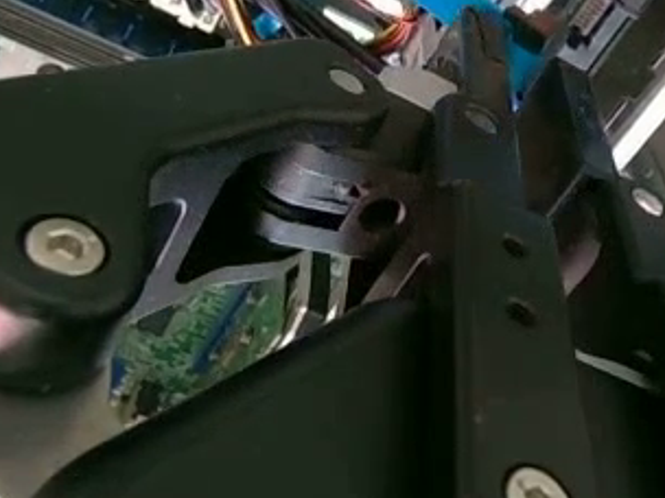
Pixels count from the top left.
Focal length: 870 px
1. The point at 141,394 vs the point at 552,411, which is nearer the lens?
The point at 552,411.
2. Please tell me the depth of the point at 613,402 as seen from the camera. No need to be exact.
I'd estimate 90 mm.
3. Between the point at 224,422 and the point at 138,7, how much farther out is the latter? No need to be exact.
It's 252 mm farther away.
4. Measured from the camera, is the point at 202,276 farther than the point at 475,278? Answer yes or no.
yes
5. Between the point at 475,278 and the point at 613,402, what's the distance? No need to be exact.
That's roughly 20 mm.
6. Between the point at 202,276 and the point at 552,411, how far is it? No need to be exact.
About 55 mm, straight-line.
